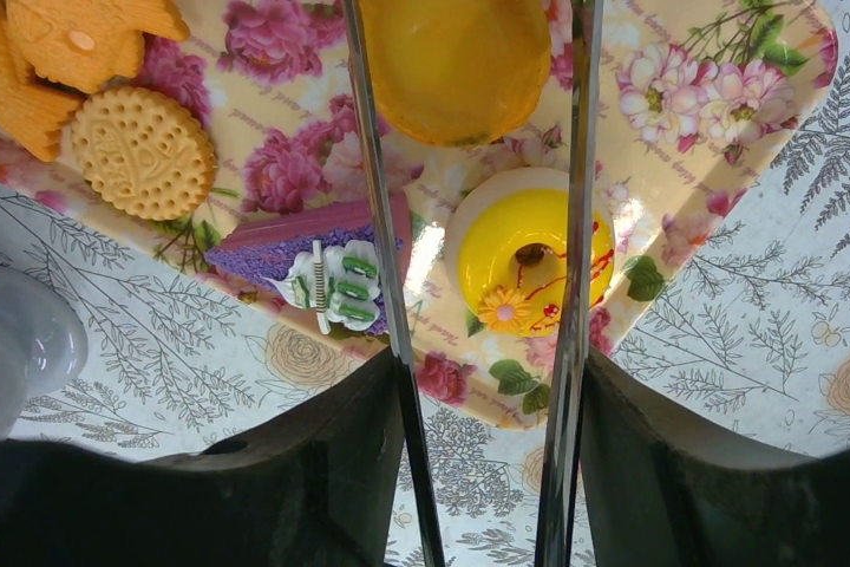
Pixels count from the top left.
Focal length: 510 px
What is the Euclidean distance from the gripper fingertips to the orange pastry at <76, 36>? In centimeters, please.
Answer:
approx 16 centimeters
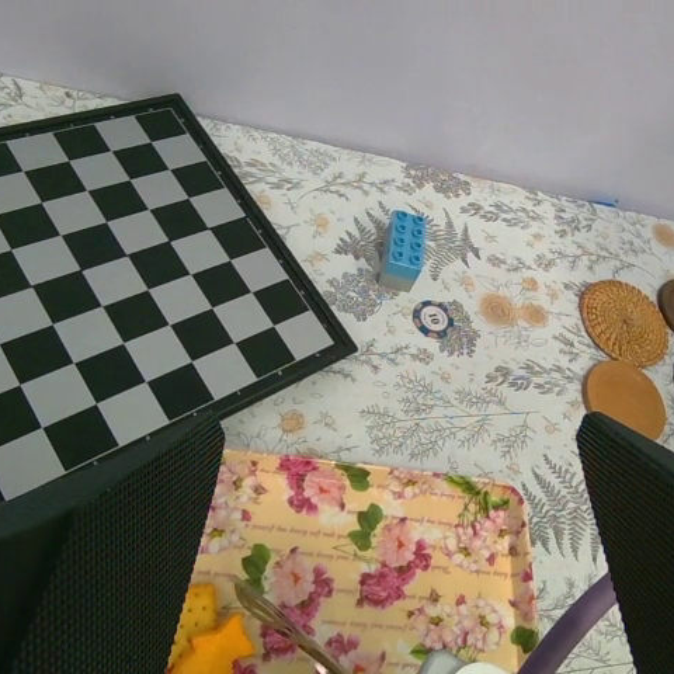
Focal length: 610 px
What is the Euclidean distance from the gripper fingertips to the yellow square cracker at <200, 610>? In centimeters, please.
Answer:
approx 31 centimeters
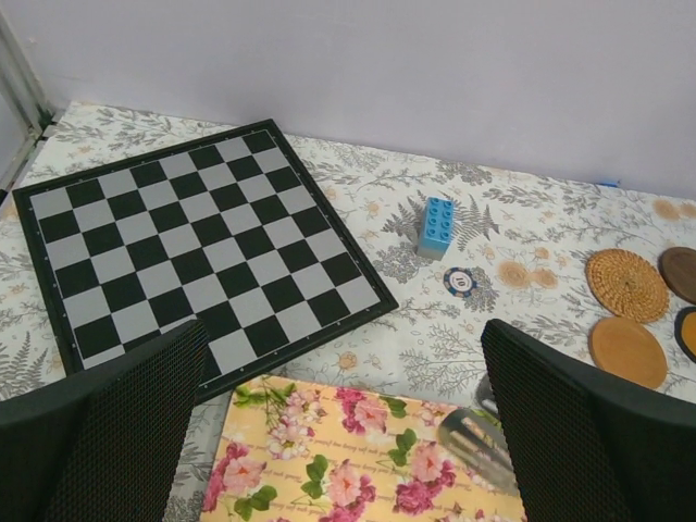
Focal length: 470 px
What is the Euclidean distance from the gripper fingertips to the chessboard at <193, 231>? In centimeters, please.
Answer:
approx 41 centimeters
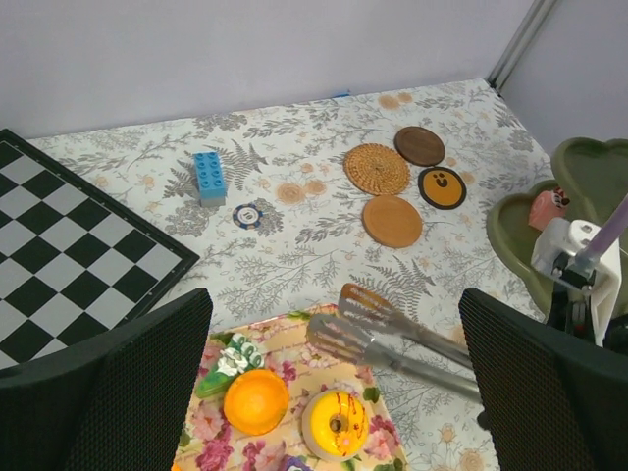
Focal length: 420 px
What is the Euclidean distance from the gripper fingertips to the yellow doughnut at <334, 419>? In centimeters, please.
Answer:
approx 34 centimeters
